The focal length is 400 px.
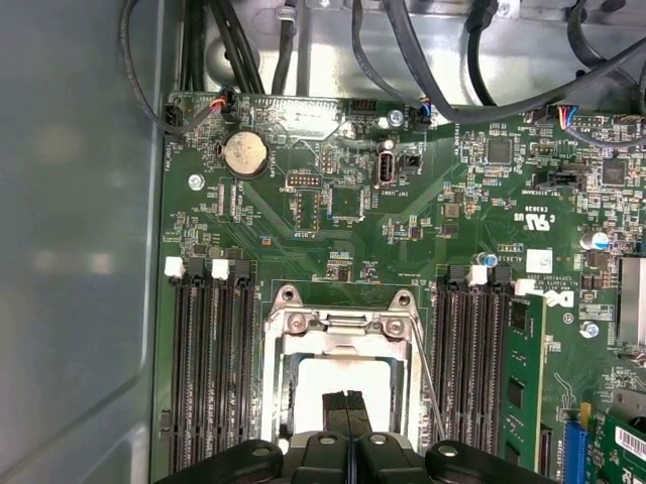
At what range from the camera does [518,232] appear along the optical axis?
0.195 m

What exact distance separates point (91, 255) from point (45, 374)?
0.041 m

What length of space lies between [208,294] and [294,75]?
120mm

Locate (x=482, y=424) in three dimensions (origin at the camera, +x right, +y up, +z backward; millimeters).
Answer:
(78, -85, -190)

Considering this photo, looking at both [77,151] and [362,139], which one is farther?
[362,139]

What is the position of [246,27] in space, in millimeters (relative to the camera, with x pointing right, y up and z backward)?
(-39, 116, -211)

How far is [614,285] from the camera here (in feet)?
0.642

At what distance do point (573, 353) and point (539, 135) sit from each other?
109mm

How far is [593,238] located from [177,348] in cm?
20.2

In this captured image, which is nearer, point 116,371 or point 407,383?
point 116,371

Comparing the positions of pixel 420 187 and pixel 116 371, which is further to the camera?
pixel 420 187

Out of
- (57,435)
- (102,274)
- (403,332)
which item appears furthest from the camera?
(403,332)

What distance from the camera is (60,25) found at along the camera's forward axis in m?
0.118

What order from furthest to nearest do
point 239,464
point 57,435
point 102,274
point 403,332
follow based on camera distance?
1. point 403,332
2. point 102,274
3. point 57,435
4. point 239,464

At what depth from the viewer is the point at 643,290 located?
0.185m

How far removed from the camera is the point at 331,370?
184mm

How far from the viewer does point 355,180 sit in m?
0.193

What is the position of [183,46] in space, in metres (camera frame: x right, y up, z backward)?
(-0.071, 0.103, -0.205)

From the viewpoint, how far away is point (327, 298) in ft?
0.632

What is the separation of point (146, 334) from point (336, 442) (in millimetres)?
115

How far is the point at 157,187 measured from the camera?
19.0 cm

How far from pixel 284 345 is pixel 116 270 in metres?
0.079

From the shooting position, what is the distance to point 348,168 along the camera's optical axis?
193 mm
